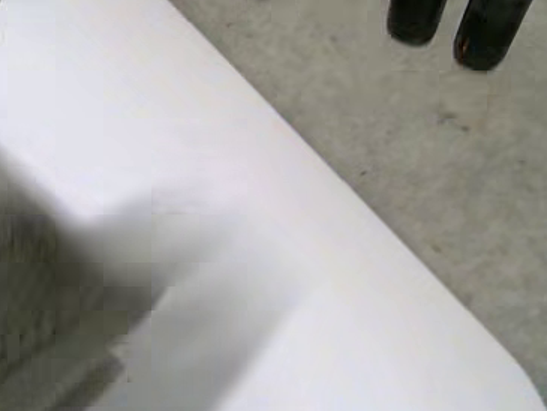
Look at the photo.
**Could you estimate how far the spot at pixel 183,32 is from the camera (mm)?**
about 538 mm

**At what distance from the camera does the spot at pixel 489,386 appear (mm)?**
about 462 mm

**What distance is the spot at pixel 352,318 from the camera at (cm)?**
about 37.6 cm

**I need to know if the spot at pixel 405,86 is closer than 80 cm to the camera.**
yes

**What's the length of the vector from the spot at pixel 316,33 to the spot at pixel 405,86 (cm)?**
about 9.3 cm

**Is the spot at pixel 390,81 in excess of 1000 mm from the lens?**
no

